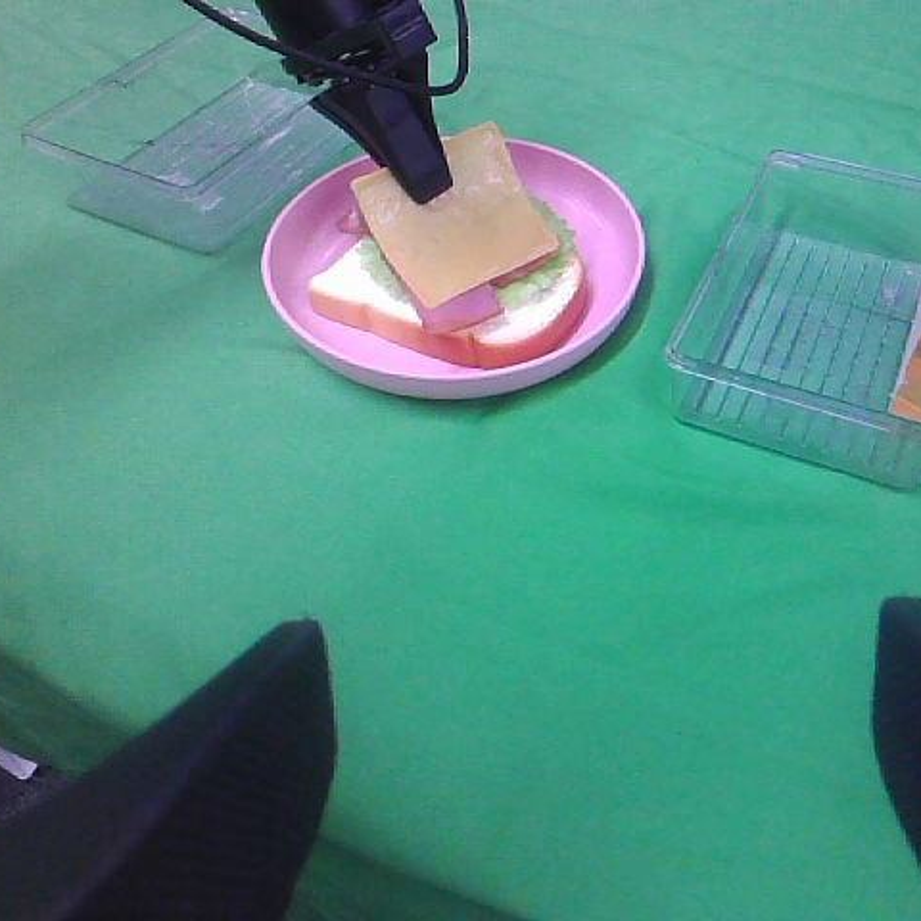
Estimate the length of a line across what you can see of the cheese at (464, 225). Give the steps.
Actual span ~ 8.6 cm
Edge pixels: (391, 263), (526, 194)
Apparent span = sqrt((526 - 391)**2 + (263 - 194)**2) = 152 px
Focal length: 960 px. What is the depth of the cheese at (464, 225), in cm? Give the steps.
Distance = focal length * actual span / apparent span = 960 * 8.6 / 152 = 54.3 cm
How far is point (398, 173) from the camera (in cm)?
46.6
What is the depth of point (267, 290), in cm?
49.6
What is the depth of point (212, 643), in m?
0.397
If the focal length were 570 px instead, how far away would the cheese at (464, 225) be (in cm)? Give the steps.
Distance = focal length * actual span / apparent span = 570 * 8.6 / 152 = 32.2 cm
